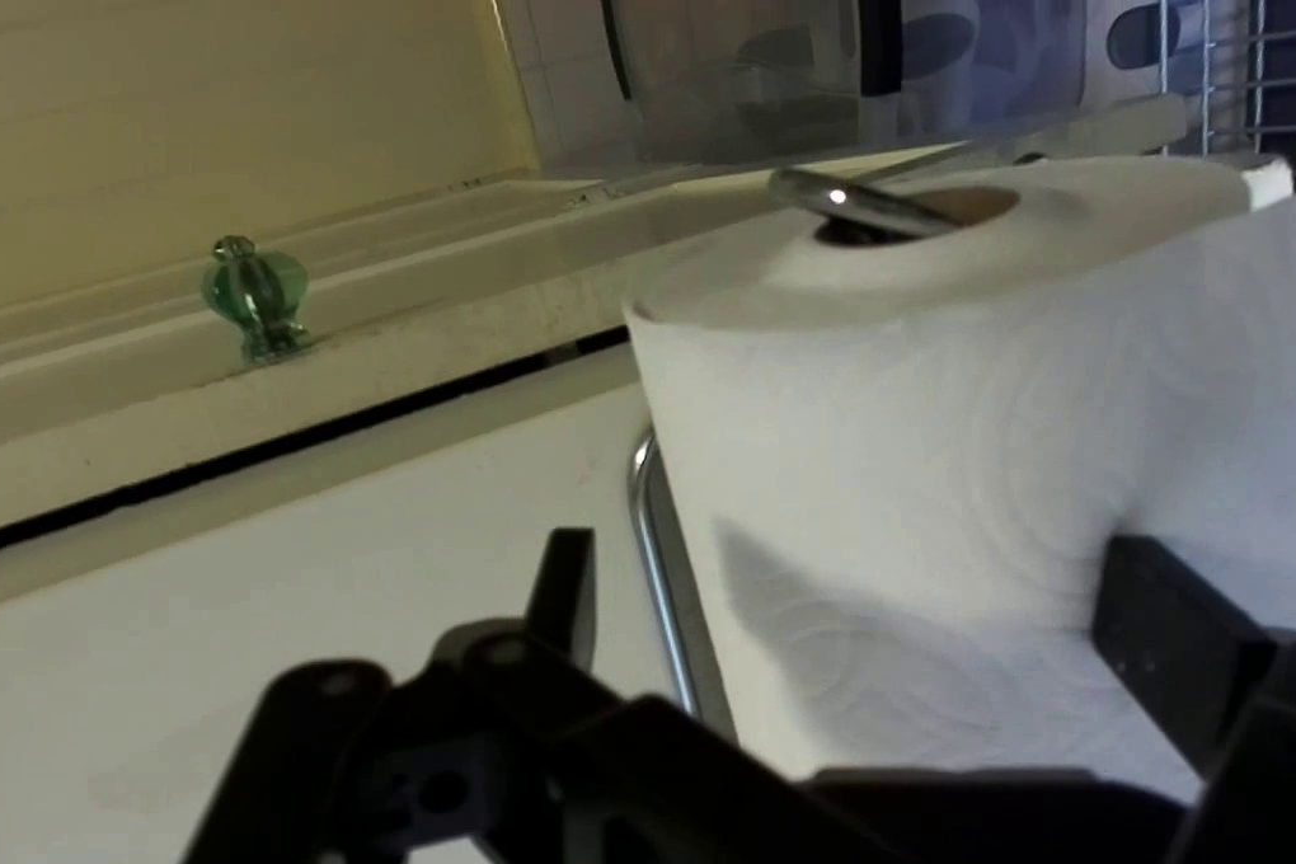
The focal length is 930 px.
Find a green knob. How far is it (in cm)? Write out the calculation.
Location: (253, 287)
Edges: (252, 362), (255, 251)
Size in the image = √((255 - 252)² + (362 - 251)²) = 111 px
Actual size ≈ 3.3 cm
Depth = focal length · actual size / size in the image = 930 · 3.3 / 111 = 27.6 cm
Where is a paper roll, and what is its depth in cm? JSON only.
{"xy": [1140, 360], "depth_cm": 14.4}
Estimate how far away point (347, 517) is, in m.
0.24
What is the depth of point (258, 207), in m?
1.03
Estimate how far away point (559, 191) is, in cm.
82.1
